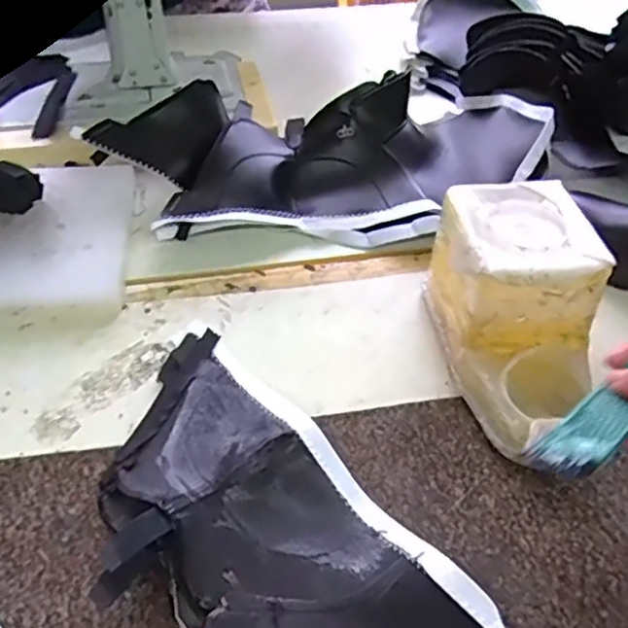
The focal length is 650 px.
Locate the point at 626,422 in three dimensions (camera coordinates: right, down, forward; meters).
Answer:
(0.202, 0.070, 0.420)

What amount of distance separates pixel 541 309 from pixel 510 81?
0.410m

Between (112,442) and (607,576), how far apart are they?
380mm

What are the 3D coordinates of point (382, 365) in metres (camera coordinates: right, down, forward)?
(0.061, 0.046, 0.579)

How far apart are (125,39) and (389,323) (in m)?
0.475

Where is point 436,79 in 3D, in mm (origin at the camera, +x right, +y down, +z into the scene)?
(165, -315, 870)

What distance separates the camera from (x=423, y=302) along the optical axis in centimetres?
61.1

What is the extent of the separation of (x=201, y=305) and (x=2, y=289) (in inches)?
7.35

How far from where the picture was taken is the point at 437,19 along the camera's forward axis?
946 millimetres

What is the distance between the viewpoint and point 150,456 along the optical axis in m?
0.480

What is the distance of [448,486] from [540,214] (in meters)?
0.230

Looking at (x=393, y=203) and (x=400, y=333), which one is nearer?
(x=400, y=333)

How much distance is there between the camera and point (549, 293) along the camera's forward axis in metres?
0.485

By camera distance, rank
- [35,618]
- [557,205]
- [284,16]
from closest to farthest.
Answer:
[35,618] → [557,205] → [284,16]

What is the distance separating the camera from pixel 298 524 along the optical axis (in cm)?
45.7

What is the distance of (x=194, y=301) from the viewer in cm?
61.1

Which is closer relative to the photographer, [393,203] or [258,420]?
[258,420]

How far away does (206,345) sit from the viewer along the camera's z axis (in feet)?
1.864

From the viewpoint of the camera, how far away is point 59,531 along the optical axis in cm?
45.9

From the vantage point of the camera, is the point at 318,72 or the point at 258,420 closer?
the point at 258,420

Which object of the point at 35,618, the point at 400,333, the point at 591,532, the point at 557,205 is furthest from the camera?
the point at 400,333

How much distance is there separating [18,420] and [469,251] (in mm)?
386

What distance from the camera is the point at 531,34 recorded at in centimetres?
77.4
